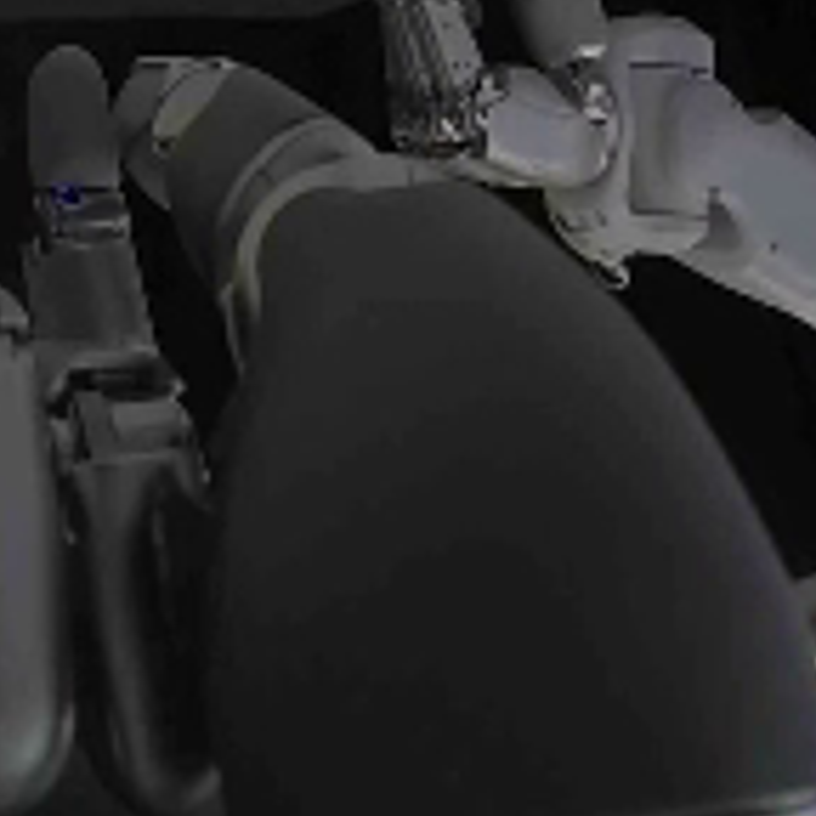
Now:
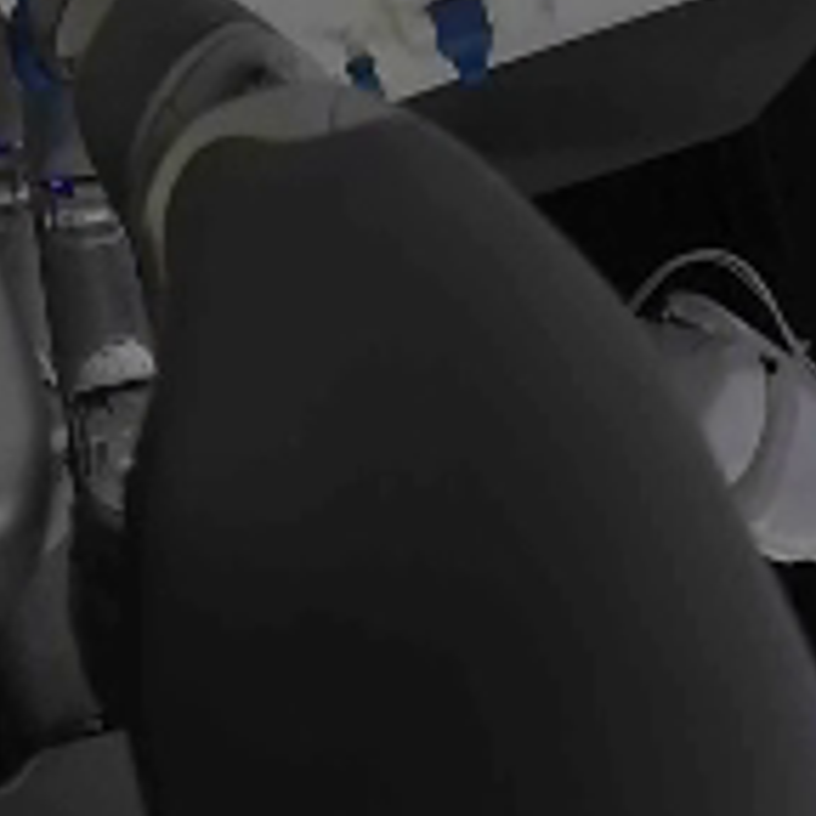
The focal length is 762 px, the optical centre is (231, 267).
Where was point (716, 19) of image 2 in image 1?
out of view
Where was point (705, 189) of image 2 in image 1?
out of view
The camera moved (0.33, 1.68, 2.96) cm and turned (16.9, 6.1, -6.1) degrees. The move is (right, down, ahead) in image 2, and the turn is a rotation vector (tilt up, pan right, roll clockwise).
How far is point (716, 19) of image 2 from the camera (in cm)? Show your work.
Match in image 1: out of view, so can't triangulate
Depth by eye ≈ 38.9 cm
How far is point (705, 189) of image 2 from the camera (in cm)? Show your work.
Match in image 1: out of view, so can't triangulate
Depth by eye ≈ 126.9 cm
